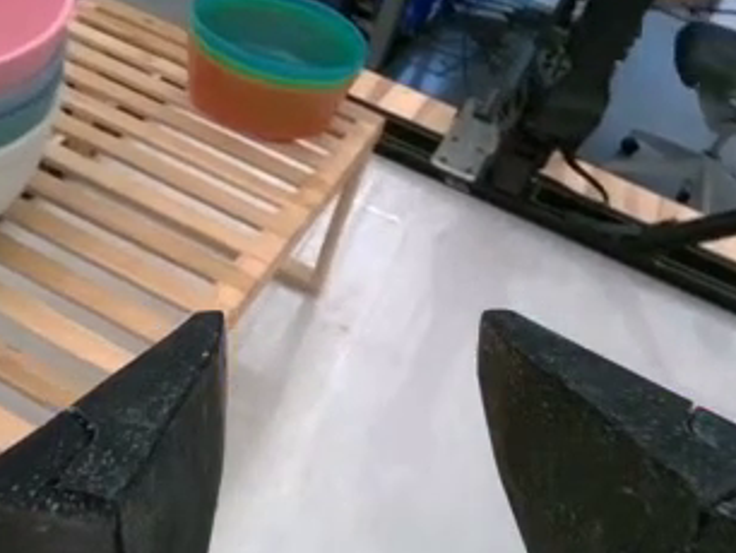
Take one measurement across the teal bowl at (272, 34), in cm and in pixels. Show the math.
Actual span ~ 11.5 cm
Opposite edges: (193, 8), (362, 65)
Apparent span = sqrt((362 - 193)**2 + (65 - 8)**2) = 178 px
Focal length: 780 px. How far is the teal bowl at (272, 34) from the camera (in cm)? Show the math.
Distance = focal length * actual span / apparent span = 780 * 11.5 / 178 = 50.4 cm
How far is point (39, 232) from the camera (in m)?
0.390
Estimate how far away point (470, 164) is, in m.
0.871
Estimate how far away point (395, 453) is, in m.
0.561
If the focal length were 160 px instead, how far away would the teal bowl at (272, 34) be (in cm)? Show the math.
Distance = focal length * actual span / apparent span = 160 * 11.5 / 178 = 10.3 cm
